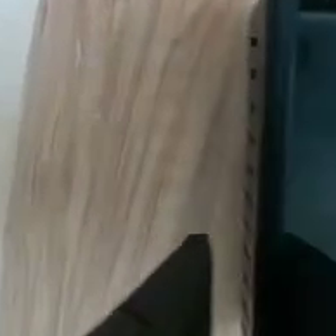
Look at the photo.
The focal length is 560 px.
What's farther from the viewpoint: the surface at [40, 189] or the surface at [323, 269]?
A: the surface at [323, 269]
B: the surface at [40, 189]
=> B
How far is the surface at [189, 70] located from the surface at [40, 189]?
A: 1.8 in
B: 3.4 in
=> A
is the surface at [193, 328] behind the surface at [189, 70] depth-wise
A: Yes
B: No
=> B
